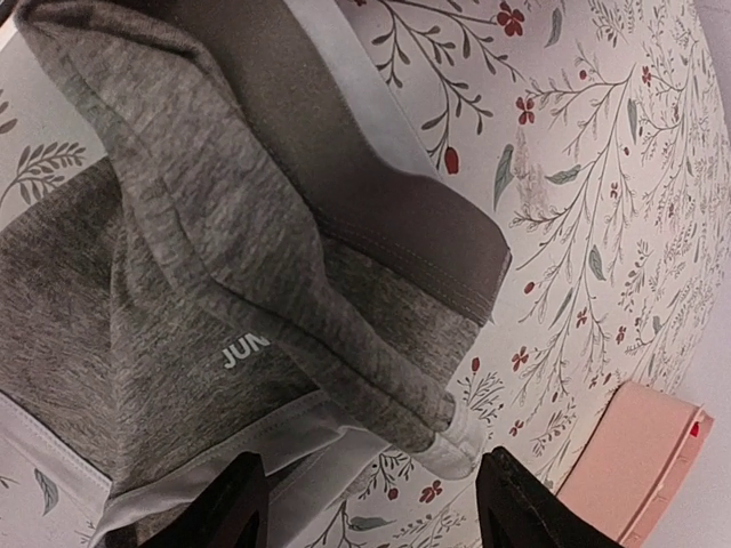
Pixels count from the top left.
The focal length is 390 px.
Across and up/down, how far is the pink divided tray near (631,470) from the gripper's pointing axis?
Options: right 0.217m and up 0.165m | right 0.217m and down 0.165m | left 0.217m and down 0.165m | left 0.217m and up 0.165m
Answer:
right 0.217m and down 0.165m
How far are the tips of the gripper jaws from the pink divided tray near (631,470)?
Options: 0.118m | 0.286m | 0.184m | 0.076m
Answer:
0.286m
